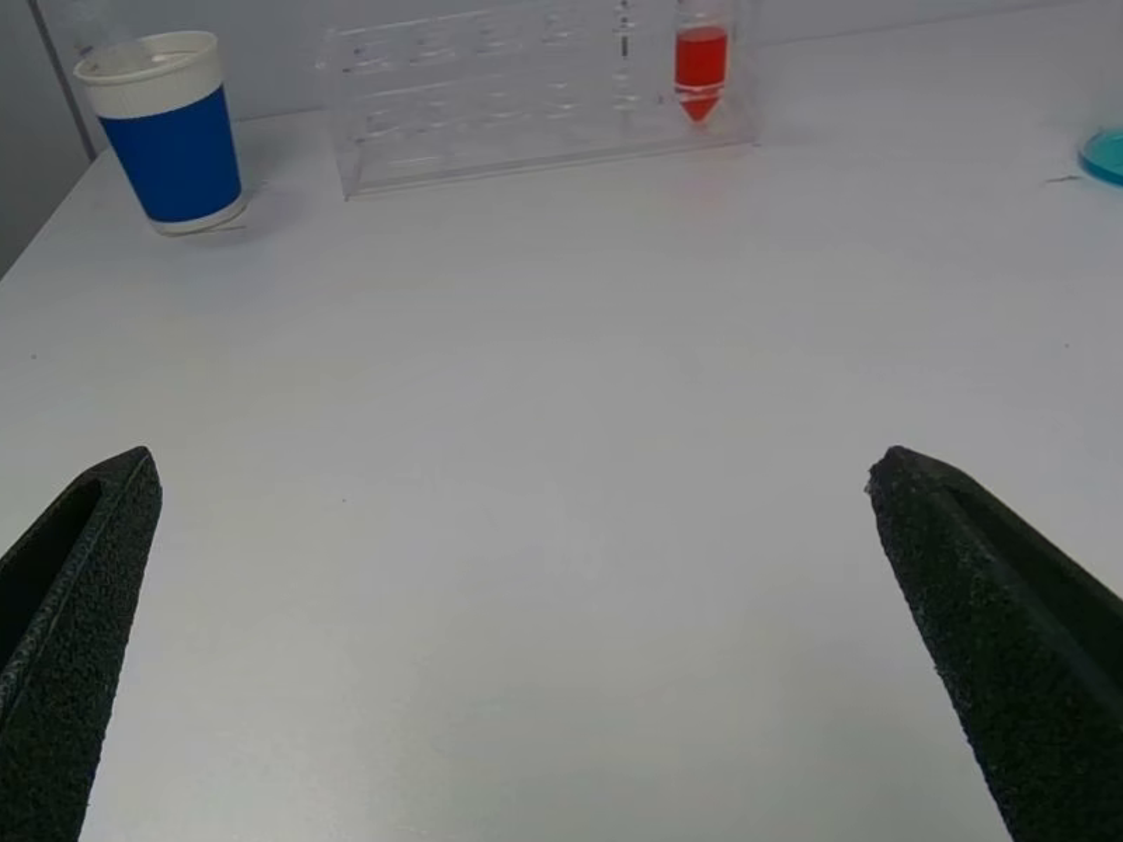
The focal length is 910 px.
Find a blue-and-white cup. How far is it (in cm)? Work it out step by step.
Pixel: (152, 79)
Endpoints: (113, 144), (229, 123)
Span in pixels = sqrt((229 - 113)^2 + (144 - 123)^2) = 118 px
Real span: about 6.4 cm
Depth = focal length * real span / span in pixels = 910 * 6.4 / 118 = 49.4 cm
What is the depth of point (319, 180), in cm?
56.7
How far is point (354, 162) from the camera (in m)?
0.538
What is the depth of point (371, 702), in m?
0.260
